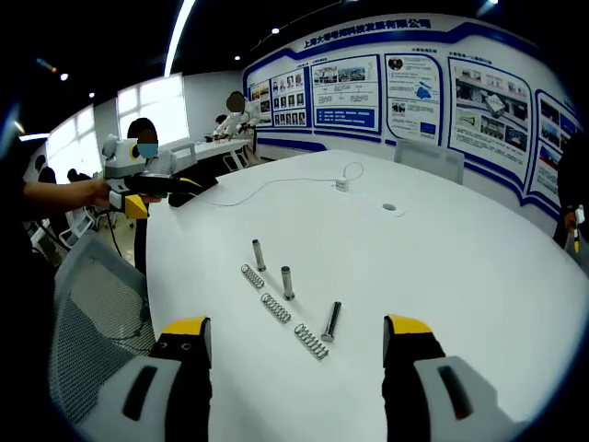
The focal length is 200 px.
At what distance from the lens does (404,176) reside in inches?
29.22

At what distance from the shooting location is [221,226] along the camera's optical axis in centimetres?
45.1

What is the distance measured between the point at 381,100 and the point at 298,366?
2.454 meters

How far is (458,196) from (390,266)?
581 mm

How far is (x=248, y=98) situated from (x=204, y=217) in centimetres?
461.5

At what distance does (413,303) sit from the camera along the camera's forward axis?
238 mm

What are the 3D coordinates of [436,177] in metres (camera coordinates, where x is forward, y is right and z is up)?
(0.768, 0.697, 0.256)

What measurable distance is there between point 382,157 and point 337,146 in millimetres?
744

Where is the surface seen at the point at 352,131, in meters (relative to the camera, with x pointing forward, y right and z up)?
(2.277, 0.720, 1.287)

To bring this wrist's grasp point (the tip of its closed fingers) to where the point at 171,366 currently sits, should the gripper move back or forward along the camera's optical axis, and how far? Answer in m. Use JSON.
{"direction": "back", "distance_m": 0.073}

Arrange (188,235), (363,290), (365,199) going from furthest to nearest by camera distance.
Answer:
(365,199), (188,235), (363,290)

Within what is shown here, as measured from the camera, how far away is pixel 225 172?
2.405 meters

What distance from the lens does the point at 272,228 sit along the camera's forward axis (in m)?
0.432

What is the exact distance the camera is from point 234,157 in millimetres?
2100

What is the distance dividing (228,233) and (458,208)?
2.319 ft

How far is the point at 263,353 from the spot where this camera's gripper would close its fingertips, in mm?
123

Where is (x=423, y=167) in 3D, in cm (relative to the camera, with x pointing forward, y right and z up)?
(87.1, 69.6, 33.8)

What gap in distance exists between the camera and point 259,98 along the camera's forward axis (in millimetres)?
3498

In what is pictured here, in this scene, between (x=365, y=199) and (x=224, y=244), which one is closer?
(x=224, y=244)

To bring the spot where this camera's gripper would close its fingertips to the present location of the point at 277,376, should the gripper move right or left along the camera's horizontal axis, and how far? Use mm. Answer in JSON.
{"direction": "left", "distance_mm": 27}

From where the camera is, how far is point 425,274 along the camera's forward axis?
0.281 m

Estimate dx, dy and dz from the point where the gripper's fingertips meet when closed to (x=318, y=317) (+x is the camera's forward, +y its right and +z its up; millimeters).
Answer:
(115, 24, -57)

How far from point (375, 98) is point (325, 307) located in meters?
2.405

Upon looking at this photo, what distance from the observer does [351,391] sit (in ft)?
0.488

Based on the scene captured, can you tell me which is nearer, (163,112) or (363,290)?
(363,290)

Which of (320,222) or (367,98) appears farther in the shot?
(367,98)

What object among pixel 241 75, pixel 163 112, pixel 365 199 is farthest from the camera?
pixel 241 75
